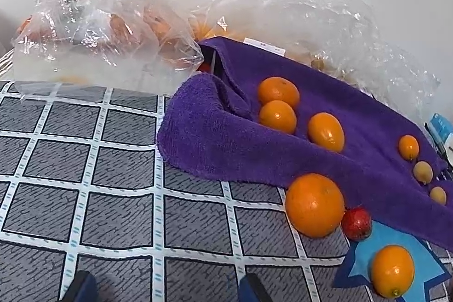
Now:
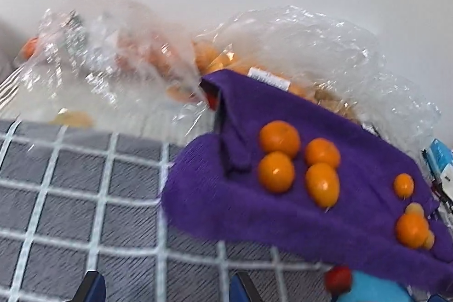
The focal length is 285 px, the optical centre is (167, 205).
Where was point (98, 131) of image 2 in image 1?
[93, 86]
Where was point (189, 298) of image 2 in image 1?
[193, 235]
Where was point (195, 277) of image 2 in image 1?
[199, 214]
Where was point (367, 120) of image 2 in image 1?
[366, 87]
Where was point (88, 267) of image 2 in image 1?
[78, 207]
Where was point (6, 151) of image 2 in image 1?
out of view
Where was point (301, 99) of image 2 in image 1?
[298, 63]
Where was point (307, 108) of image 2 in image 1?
[305, 70]
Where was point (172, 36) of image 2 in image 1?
[165, 8]
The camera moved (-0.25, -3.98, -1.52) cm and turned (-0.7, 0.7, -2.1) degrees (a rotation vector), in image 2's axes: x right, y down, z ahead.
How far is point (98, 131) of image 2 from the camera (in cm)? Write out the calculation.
In image 1: (93, 86)
Lens distortion: too large to triangulate
Depth ≈ 22.1 cm
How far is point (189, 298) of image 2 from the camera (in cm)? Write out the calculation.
In image 1: (193, 235)
Lens distortion: small
With the camera's turn undone = (193, 235) rotated by (0.7, -0.7, 2.1) degrees = (188, 232)
Disparity in y = 232 − 298 = -66 px
Pixels from centre = 232 − 205 = 27 px
Depth = (focal length × move down − pixels from centre × move ahead) / disparity = (285 × (-3.98) − 27 × (-1.52)) / (-66) = (-1134.3 − (-41.04)) / (-66) = -1093.26 / (-66) = 16.6 cm
